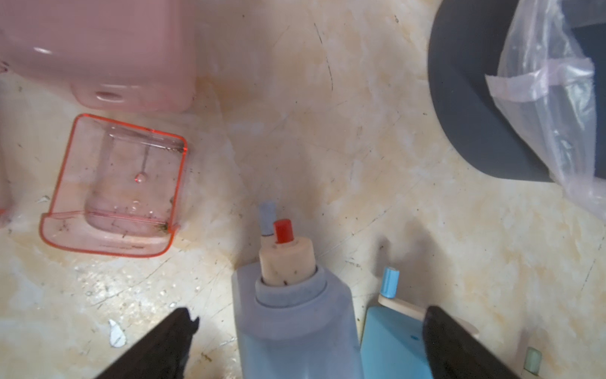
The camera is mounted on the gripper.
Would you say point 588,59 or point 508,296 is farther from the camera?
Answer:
Point 508,296
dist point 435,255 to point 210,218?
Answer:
0.195 meters
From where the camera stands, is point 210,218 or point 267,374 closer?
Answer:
Point 267,374
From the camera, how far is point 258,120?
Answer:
0.176 meters
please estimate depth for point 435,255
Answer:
0.230 meters
